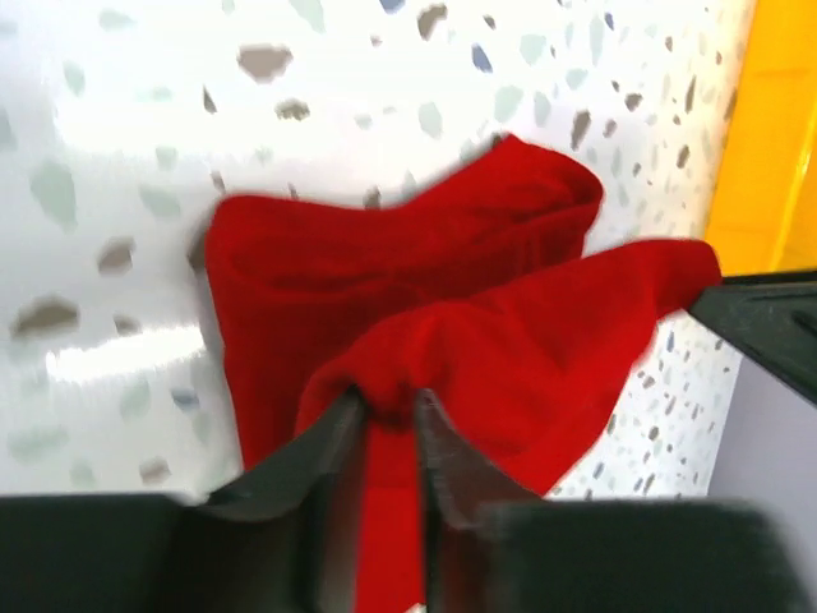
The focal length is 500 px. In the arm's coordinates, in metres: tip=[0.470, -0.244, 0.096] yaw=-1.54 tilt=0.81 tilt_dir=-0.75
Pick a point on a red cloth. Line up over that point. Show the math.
Red cloth: pixel (529, 305)
Going straight down, the gripper lands at: (389, 392)
Gap right in the image ≈ 0.070 m
Gap up in the image ≈ 0.013 m
Image right, in the arm's axes = (cos(yaw), sin(yaw)) = (cos(-1.54), sin(-1.54)) = (0.031, -1.000)
Image up, in the arm's axes = (-sin(yaw), cos(yaw)) = (1.000, 0.031)
Move = gap right × image right + gap up × image up = 0.070 × (0.031, -1.000) + 0.013 × (1.000, 0.031) = (0.015, -0.070) m
New position = tip + move = (0.470, -0.244) + (0.015, -0.070) = (0.485, -0.314) m
Length of the move = √(0.015² + (-0.070)²) = 0.072 m
Lined up before moving (within 0.02 m)? 0.072 ≥ 0.02, so no
